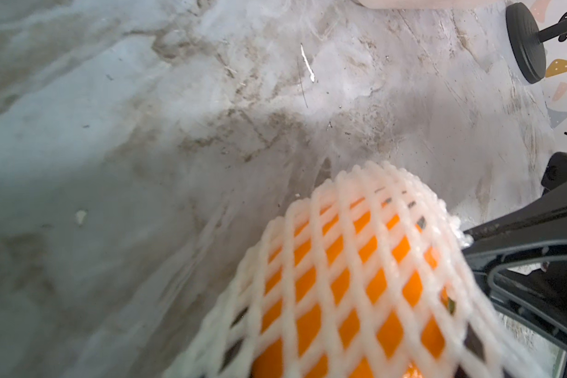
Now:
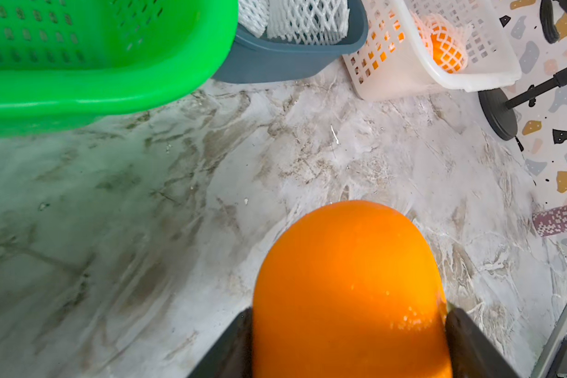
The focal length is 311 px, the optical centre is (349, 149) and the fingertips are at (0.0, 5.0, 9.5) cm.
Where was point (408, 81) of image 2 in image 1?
out of view
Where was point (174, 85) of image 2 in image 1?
out of view
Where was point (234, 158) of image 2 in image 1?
[49, 107]
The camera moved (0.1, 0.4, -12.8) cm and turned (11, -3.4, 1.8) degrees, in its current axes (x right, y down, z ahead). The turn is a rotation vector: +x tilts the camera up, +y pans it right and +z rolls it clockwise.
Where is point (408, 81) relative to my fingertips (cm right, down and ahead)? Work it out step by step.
Match in image 1: out of view, so can't triangulate
Depth by eye ≈ 27.5 cm
Right of the camera ≈ 5.2 cm
Down from the camera ≈ -5.6 cm
From the fingertips = (right, down, depth) - fingertips = (5.2, -5.6, 27.5) - (0.0, 5.0, 9.5) = (5.2, -10.6, 18.0) cm
If I closed now, would that point be between the fingertips? no
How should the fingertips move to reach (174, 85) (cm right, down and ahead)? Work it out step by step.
Match in image 1: out of view, so can't triangulate
Depth by eye ≈ 11.5 cm
Right of the camera = (x - centre x) × depth / focal length = (174 - 349) × 11.5 / 311 = -6.5 cm
Down from the camera = (y - centre y) × depth / focal length = (85 - 149) × 11.5 / 311 = -2.4 cm
From the fingertips = (right, down, depth) - fingertips = (-6.5, -2.4, 11.5) - (0.0, 5.0, 9.5) = (-6.5, -7.4, 2.0) cm
If I closed now, would that point be between the fingertips? no
